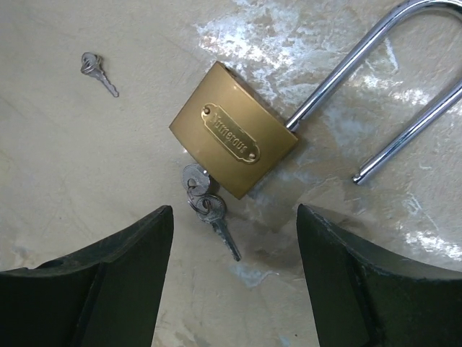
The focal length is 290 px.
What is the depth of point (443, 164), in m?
0.124
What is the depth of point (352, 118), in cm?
13.4
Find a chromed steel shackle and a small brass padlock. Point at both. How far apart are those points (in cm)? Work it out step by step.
Chromed steel shackle: at (416, 129), depth ≈ 12.4 cm
Small brass padlock: at (232, 134), depth ≈ 14.1 cm
Difference across the image ≈ 8.2 cm
Depth difference = 14.1 - 12.4 = 1.7 cm
Straight-line distance = √(difference across the image² + depth difference²) = √(8.2² + 1.7²) = 8.4 cm
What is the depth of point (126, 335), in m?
0.087
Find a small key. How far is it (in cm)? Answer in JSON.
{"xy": [90, 68], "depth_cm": 18.2}
